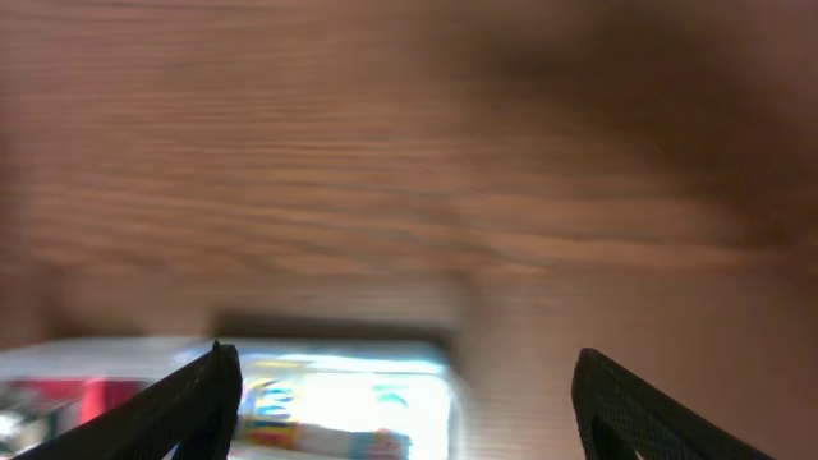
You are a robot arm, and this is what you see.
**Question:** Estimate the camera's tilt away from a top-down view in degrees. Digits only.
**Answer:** 8

